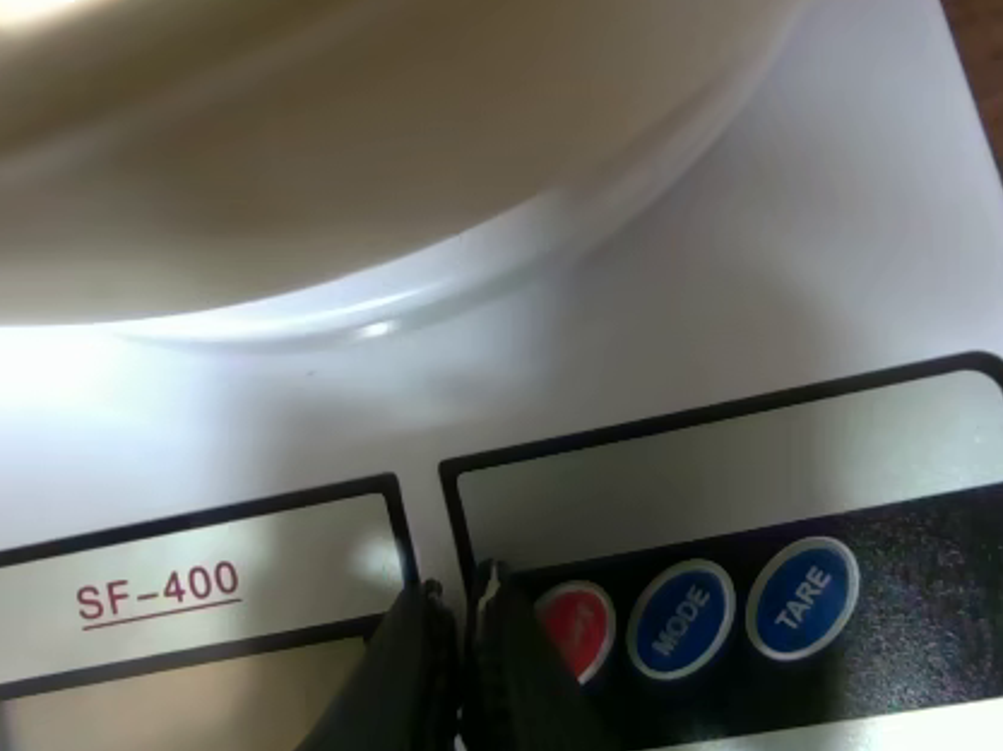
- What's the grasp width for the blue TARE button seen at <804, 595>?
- 0.010 m.
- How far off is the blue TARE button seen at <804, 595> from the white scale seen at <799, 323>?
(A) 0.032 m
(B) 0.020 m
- A
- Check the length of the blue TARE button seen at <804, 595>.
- 0.015 m.
